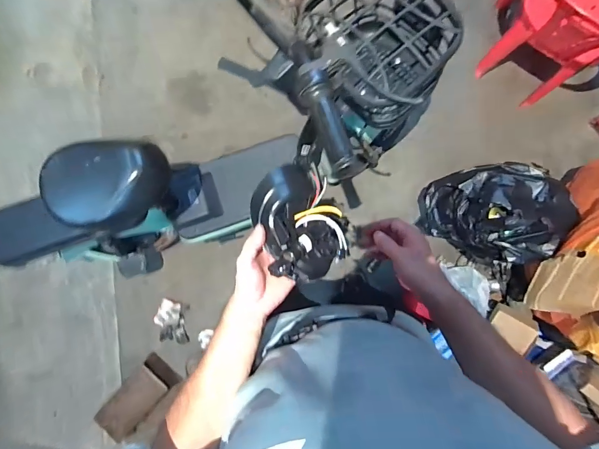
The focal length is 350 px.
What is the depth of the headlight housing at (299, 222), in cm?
50.5
